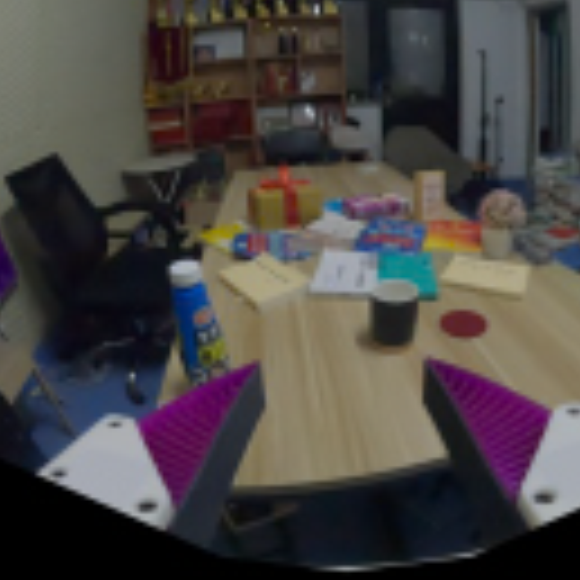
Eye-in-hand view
[request] Camera distance of the spot at pixel column 20, row 263? Report lengths in centimetres.
[reply] 158
[request] Camera distance of the spot at pixel column 285, row 433? Report lengths in centimetres.
[reply] 50
[request] Camera distance of the dark cup at column 397, row 307? Report lengths in centimetres.
[reply] 61
[request] Camera distance of the blue bottle at column 191, row 312? Report lengths in centimetres.
[reply] 50
[request] Camera distance of the wooden table at column 339, row 397? Report lengths in centimetres.
[reply] 56
[request] Camera distance of the spot at pixel column 51, row 240? Report lengths in centimetres.
[reply] 139
